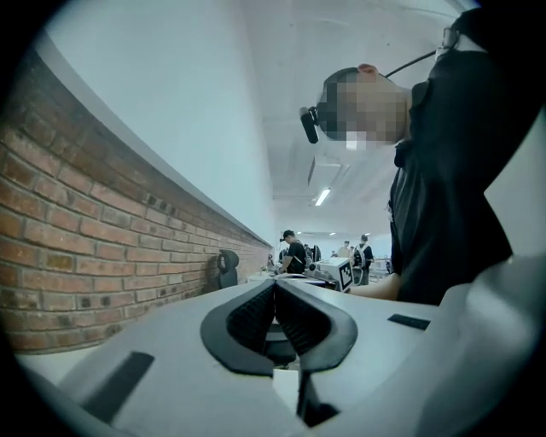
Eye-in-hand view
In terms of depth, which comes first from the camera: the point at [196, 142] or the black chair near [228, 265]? point at [196, 142]
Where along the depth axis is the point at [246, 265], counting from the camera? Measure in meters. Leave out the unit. 1.911
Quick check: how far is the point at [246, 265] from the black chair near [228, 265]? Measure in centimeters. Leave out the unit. 115.8
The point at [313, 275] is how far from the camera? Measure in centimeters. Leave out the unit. 27.2
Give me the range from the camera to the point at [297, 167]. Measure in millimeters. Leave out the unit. 2976
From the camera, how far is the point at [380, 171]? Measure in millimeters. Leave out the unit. 2706
